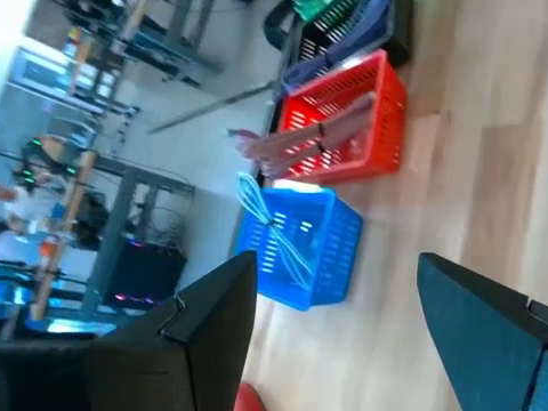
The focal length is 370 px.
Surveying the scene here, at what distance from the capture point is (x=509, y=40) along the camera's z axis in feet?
0.962

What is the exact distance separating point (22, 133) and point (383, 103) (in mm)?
4427

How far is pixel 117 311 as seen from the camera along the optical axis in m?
2.822

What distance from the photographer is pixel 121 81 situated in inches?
170.75

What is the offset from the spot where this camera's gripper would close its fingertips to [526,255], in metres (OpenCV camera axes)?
(0.155, 0.014, 0.131)

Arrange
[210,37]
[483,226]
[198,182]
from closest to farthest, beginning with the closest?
[483,226] → [198,182] → [210,37]

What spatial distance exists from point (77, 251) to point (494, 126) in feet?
11.862

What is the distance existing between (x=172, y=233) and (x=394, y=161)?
309.1 cm

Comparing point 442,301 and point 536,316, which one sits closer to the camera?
point 536,316

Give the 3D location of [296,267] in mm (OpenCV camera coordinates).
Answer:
(25, 68, 401)

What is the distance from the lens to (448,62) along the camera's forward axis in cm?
34.0

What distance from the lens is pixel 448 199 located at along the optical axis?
11.85 inches

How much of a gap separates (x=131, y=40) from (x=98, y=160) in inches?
49.31

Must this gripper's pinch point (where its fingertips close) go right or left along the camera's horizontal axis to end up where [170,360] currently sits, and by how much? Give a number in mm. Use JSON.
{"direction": "left", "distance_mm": 33}

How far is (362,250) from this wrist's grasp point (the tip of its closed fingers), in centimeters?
26.7

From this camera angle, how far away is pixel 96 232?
3446 millimetres

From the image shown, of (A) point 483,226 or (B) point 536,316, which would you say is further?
(A) point 483,226

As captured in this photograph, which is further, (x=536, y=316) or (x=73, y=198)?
(x=73, y=198)

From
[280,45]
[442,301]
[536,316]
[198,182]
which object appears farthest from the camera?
[198,182]

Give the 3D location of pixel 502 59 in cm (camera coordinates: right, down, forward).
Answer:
(19.1, -12.2, 29.3)

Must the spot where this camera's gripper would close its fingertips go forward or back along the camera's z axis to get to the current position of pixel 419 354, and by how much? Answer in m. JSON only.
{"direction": "forward", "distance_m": 0.176}

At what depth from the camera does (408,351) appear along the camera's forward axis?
0.293 meters

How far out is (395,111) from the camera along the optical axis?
0.350 m

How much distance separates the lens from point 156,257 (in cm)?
285.7

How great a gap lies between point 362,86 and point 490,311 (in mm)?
359

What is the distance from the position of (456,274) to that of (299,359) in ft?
1.136

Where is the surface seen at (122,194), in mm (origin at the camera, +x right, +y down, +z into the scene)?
(-1175, -84, 2979)
